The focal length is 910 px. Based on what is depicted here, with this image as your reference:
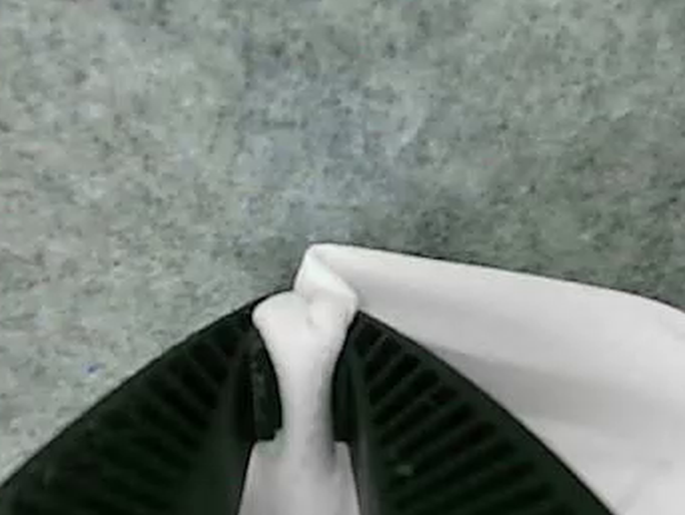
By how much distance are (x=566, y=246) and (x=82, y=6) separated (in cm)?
6.6

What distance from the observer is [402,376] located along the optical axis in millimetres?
114

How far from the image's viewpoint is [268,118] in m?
0.110

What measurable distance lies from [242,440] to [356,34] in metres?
0.051

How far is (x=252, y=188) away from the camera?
0.374 ft

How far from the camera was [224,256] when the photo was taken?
11.8 centimetres

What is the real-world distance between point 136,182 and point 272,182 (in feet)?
0.056

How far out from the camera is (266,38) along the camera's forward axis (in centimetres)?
10.6

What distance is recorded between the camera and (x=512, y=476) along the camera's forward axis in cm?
9.6

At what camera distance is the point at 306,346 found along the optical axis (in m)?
0.120

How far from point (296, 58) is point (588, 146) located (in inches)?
1.46

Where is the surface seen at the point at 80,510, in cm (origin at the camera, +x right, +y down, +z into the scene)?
(-2.5, 2.4, 9.0)

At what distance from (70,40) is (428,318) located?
0.056 meters

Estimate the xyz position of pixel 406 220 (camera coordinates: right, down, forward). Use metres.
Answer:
(0.008, -0.005, 0.115)

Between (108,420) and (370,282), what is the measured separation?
3.6 centimetres

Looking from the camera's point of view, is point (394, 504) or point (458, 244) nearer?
point (394, 504)

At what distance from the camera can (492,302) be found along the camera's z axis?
0.382 feet

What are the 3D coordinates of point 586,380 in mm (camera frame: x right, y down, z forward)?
(31, 16, 119)

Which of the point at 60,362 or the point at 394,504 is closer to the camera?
the point at 394,504

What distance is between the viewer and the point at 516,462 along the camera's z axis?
97 millimetres
